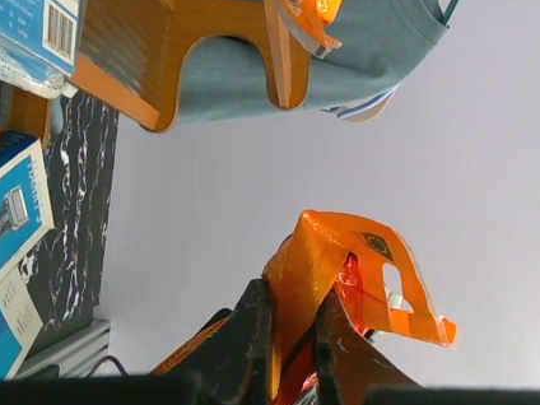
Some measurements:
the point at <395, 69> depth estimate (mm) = 549
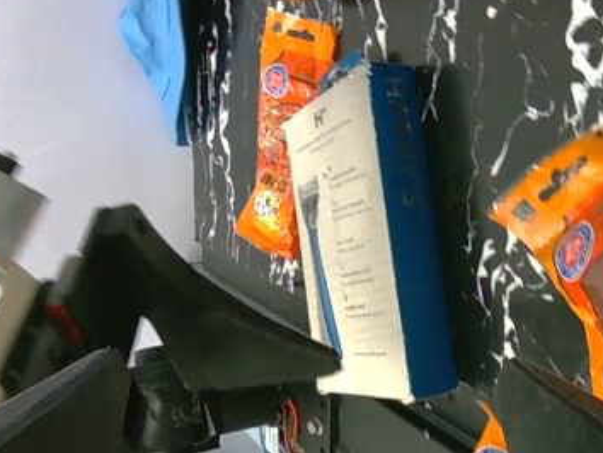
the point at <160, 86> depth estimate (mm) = 774
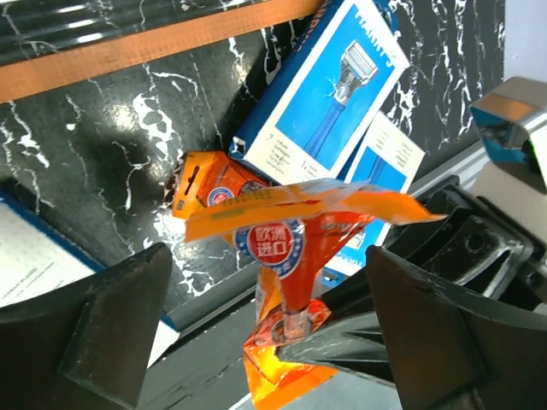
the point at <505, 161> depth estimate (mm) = 163
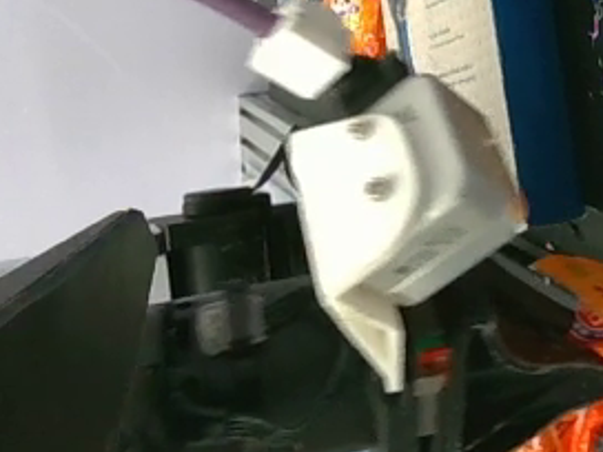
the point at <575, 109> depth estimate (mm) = 372
